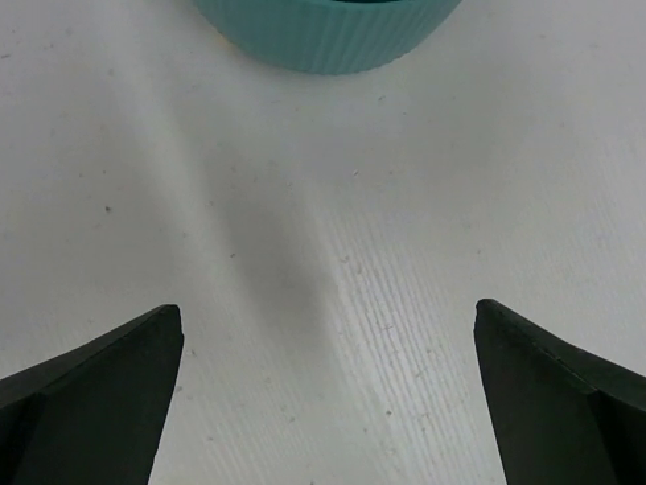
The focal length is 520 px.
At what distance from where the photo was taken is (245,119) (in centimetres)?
26.5

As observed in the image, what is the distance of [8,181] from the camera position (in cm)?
24.9

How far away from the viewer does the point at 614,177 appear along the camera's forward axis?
0.959 feet

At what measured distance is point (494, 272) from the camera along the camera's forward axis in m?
0.28

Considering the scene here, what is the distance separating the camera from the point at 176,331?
0.15 metres

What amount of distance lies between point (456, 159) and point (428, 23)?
9.2 centimetres

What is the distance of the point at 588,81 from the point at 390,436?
0.23 metres

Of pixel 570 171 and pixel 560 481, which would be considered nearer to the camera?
pixel 560 481

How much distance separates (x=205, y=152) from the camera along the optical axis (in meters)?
0.26

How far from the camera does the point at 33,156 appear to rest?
0.25 meters

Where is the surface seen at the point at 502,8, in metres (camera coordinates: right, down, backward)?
(0.100, -0.130, -0.285)

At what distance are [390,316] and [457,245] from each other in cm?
5.3

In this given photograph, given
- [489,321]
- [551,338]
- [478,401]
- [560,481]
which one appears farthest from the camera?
[478,401]

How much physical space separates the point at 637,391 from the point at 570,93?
25.3 centimetres

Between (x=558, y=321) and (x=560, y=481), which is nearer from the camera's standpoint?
(x=560, y=481)

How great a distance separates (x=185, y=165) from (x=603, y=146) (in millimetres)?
231

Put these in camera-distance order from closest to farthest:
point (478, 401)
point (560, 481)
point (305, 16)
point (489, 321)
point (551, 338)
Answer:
point (560, 481) → point (551, 338) → point (489, 321) → point (305, 16) → point (478, 401)

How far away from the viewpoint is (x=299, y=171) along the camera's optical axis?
26.8cm

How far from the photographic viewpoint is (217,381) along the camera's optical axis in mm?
260

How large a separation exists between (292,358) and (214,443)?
56mm

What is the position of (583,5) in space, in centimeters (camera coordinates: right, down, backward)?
(14.9, -13.6, -29.2)

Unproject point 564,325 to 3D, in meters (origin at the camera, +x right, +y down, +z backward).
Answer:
(0.136, 0.047, -0.286)

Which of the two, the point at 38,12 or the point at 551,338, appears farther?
the point at 38,12
